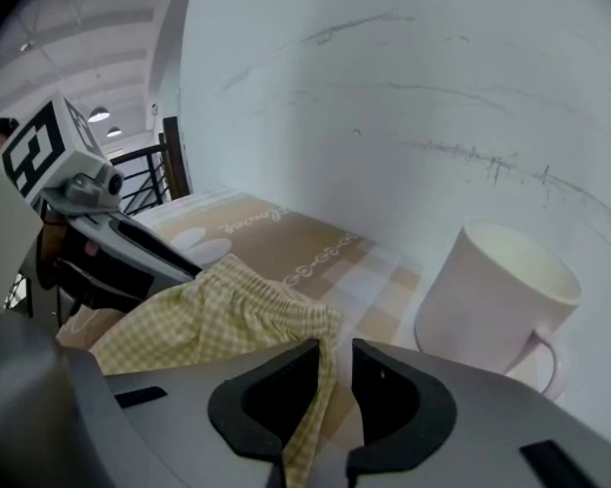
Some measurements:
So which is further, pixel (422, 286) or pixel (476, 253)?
pixel (422, 286)
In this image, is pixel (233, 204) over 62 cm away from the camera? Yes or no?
no
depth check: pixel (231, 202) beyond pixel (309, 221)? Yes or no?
yes
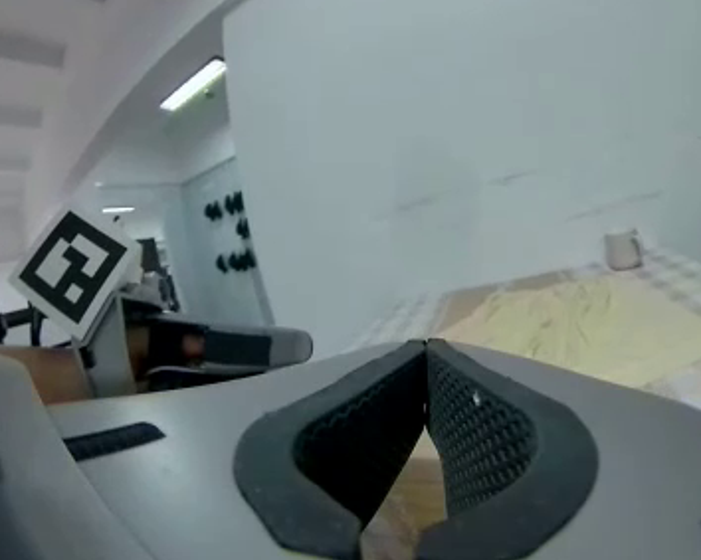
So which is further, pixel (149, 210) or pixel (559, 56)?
pixel (149, 210)
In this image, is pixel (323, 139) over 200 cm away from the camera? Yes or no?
no
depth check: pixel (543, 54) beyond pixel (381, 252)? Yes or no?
no
